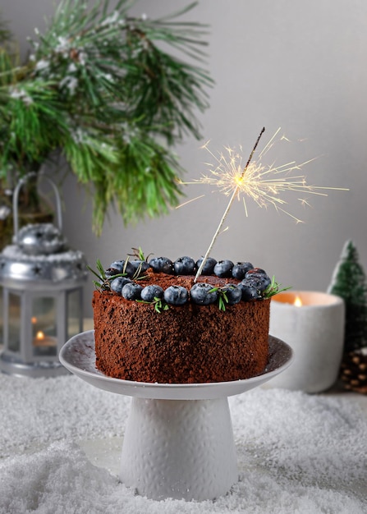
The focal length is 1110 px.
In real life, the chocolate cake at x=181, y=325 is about 121 millimetres long.
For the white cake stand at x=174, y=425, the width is 147 millimetres.
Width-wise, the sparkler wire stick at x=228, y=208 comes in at 3 millimetres.
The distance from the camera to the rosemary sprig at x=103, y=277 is 816 millimetres.
